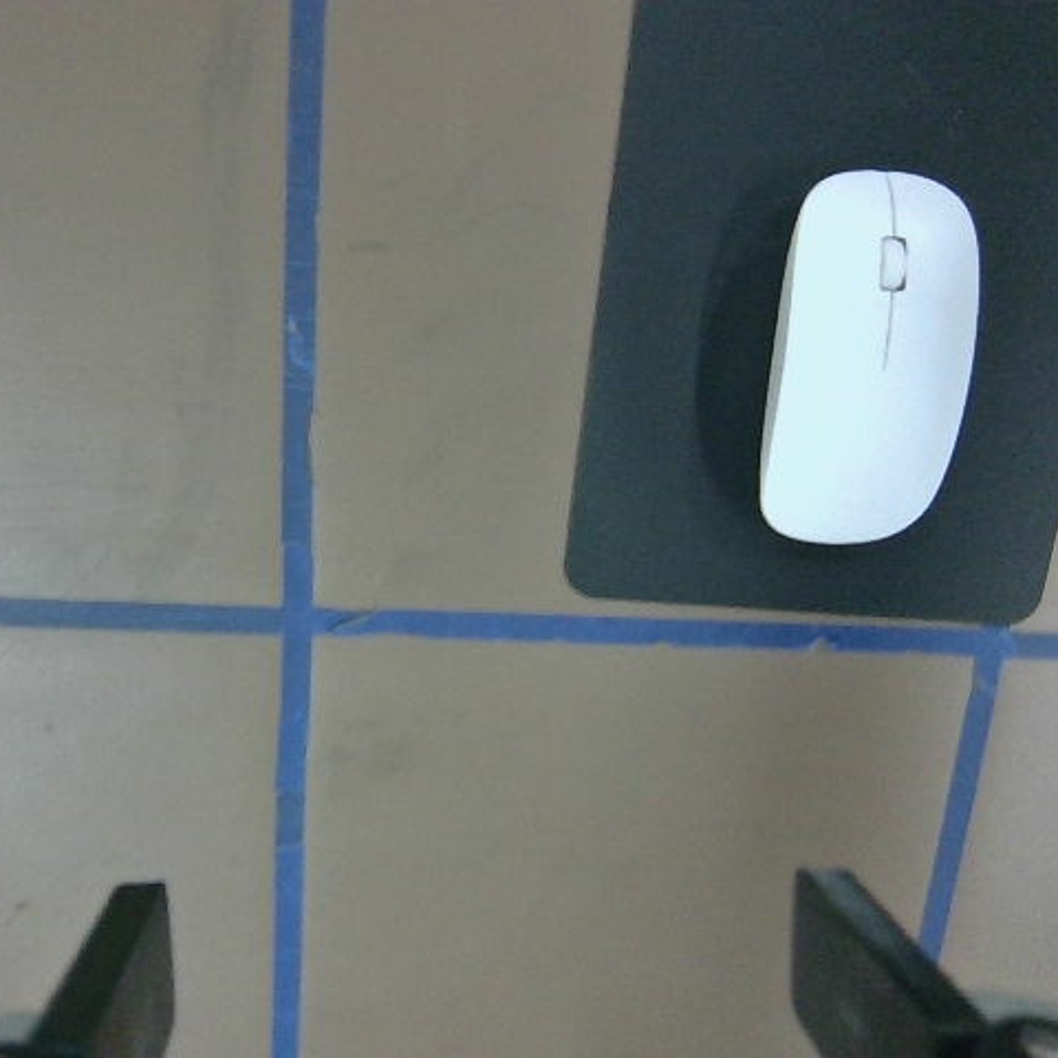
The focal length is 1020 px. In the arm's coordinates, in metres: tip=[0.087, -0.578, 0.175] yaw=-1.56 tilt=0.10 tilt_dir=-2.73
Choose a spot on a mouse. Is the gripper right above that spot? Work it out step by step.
Mouse: pixel (876, 309)
Going straight down, the gripper lands at: (416, 609)
Offset right in the image ~ 0.133 m
Offset up in the image ~ 0.093 m
Image right, in the arm's axes = (cos(yaw), sin(yaw)) = (cos(-1.56), sin(-1.56)) = (0.011, -1.000)
Image up, in the arm's axes = (-sin(yaw), cos(yaw)) = (1.000, 0.011)
Move = offset right * image right + offset up * image up = 0.133 * (0.011, -1.000) + 0.093 * (1.000, 0.011) = (0.094, -0.132) m
New position = tip + move = (0.087, -0.578) + (0.094, -0.132) = (0.181, -0.710) m
Distance to move = sqrt(0.094**2 + (-0.132)**2) = 0.162 m
Lined up (within 0.02 m)? 0.162 >= 0.02, so no
